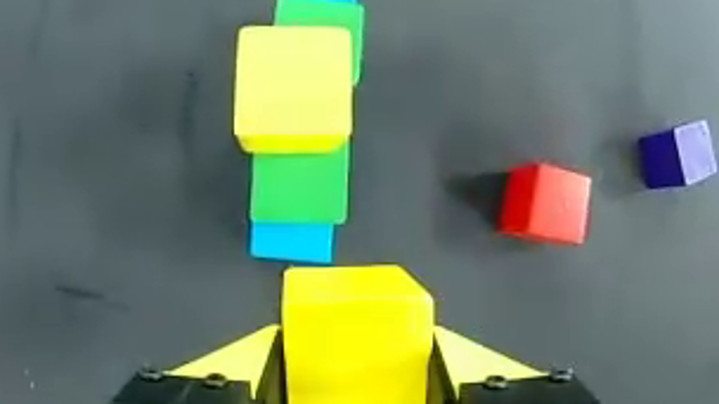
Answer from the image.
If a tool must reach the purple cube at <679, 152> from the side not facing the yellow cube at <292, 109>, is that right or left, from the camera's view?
right
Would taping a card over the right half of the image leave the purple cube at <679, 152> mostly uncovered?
no
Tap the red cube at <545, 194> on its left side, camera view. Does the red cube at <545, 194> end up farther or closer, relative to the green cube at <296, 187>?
farther
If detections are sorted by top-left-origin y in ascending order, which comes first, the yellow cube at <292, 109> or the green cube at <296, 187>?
the yellow cube
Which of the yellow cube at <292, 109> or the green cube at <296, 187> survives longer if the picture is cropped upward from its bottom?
the yellow cube
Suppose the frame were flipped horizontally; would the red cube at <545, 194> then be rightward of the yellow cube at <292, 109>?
no
